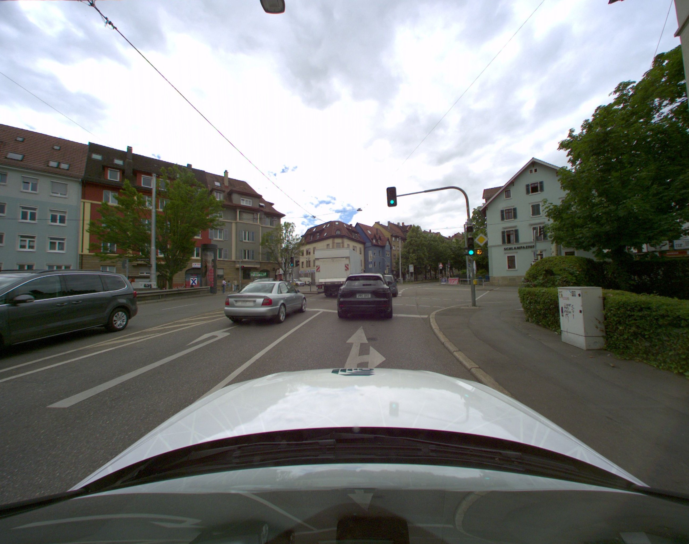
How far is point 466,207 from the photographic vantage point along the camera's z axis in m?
11.6

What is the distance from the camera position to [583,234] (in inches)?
313

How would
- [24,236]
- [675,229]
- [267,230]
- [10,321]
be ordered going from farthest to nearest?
[267,230] > [24,236] > [675,229] > [10,321]

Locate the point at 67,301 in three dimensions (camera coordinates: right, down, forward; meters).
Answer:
(-6.38, 0.68, 5.84)

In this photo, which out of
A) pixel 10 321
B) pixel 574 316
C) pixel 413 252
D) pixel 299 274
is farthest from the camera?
pixel 299 274

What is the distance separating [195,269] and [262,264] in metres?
10.7

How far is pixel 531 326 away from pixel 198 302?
57.6 ft

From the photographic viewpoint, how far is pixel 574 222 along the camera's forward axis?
30.8 feet

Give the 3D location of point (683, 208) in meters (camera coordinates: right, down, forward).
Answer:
(8.89, -1.62, 6.86)

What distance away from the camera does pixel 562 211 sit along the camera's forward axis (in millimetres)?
8946

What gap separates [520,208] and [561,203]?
3075 centimetres

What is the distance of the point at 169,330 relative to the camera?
23.0 ft

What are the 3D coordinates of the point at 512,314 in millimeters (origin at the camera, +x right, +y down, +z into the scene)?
(5099, 1372, 8066)

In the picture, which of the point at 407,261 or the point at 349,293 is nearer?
the point at 349,293

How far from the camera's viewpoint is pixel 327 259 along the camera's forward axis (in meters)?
18.0

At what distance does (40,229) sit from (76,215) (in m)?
3.57

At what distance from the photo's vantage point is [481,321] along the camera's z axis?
7.10 metres

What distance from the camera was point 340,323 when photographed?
27.8 feet

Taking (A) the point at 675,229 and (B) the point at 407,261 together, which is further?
(B) the point at 407,261

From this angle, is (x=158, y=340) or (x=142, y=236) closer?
(x=158, y=340)

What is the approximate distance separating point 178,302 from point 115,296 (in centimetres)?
1050

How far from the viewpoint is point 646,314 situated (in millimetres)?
3537

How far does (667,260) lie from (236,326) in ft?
44.6
